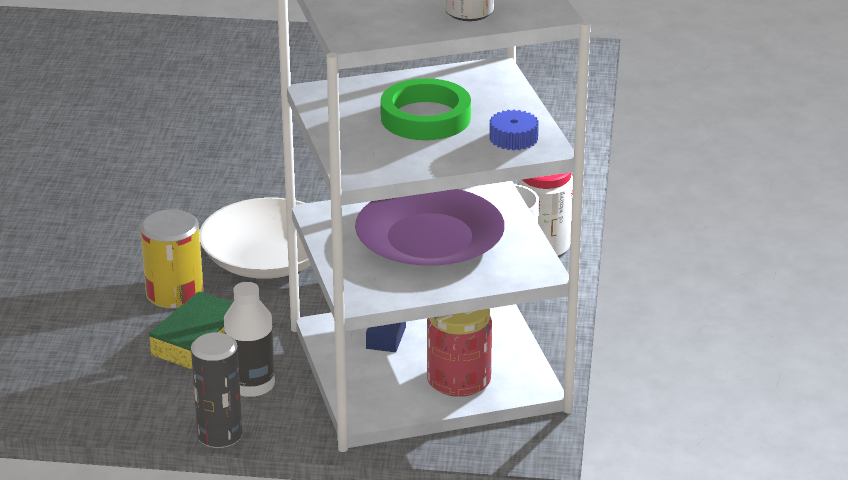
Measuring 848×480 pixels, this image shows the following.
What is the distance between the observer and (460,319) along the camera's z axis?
2491 millimetres

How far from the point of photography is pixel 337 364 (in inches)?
95.00

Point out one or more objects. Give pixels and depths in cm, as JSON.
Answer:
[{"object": "can", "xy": [171, 257], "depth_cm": 268.3}]

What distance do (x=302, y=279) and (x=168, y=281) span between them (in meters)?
0.186

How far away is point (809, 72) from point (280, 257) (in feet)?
7.553

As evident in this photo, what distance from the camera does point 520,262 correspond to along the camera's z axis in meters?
2.484

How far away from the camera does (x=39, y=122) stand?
3143 millimetres

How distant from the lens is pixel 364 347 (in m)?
2.627

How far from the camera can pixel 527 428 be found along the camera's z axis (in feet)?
8.258

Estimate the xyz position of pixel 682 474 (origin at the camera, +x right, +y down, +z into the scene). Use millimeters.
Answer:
(439, 398, 3601)

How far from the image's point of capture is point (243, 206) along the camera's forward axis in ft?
9.427

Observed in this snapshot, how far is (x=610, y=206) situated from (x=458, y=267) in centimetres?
189.3

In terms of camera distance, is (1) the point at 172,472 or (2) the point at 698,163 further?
(2) the point at 698,163

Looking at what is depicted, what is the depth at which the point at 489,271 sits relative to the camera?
246.8cm

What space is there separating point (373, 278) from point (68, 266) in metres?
0.547

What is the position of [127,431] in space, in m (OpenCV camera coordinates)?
(-0.351, 0.227, 2.513)

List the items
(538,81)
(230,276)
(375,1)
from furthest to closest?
(538,81)
(230,276)
(375,1)

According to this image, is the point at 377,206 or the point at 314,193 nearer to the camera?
the point at 377,206
